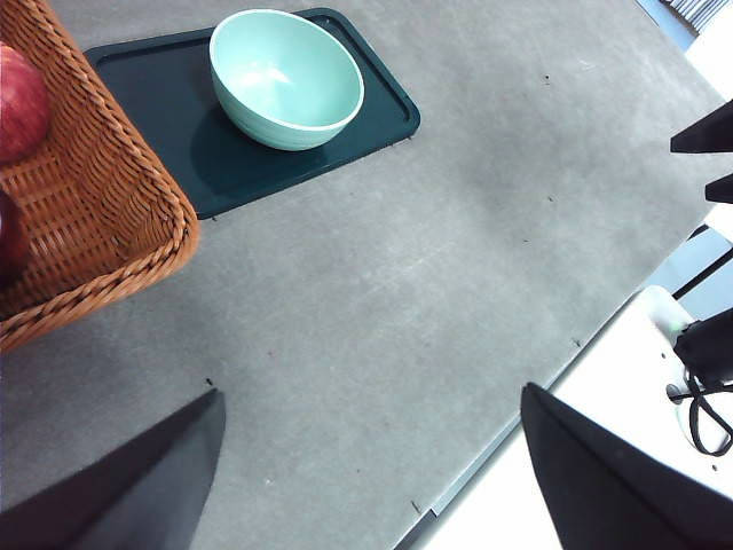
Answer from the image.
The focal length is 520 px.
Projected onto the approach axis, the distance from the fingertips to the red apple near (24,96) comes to 20.6 centimeters.
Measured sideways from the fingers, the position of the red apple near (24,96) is 19.9 centimeters left.
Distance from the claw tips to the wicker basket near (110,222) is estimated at 28.2 centimeters.
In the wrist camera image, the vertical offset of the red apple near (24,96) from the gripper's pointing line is 6.3 centimeters up.
